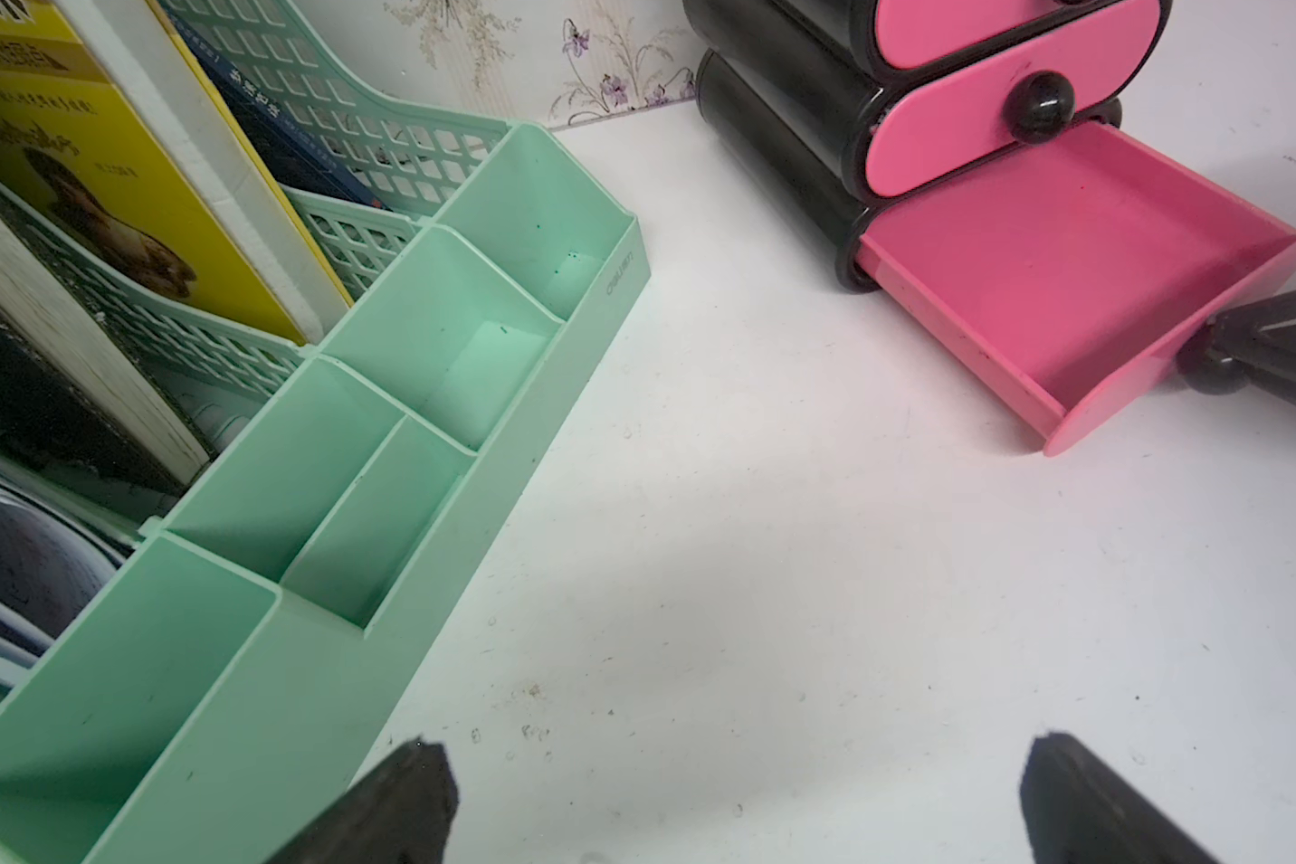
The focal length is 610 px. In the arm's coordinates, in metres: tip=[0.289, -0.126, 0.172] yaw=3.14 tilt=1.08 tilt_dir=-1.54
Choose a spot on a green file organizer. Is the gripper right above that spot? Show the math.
Green file organizer: at (539, 412)
Going straight down, the gripper lands at: (767, 831)
Error right in the image ≈ -0.110 m
Error up in the image ≈ 0.168 m
Image right, in the arm's axes = (cos(yaw), sin(yaw)) = (cos(3.14), sin(3.14)) = (-1.000, 0.002)
Image up, in the arm's axes = (-sin(yaw), cos(yaw)) = (-0.002, -1.000)
Move = error right × image right + error up × image up = -0.110 × (-1.000, 0.002) + 0.168 × (-0.002, -1.000) = (0.110, -0.168) m
Goal = tip + move = (0.289, -0.126) + (0.110, -0.168) = (0.399, -0.294) m
Length of the move = √(0.110² + (-0.168)²) = 0.201 m
Lined up (within 0.02 m)? 0.201 ≥ 0.02, so no
